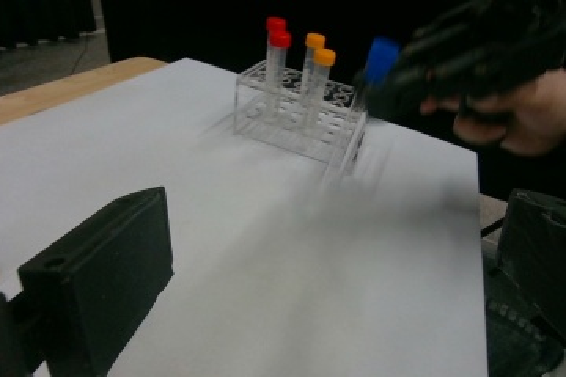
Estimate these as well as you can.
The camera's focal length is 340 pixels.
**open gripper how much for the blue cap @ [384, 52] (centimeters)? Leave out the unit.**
1.5

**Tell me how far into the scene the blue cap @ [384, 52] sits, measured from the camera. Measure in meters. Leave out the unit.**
0.200

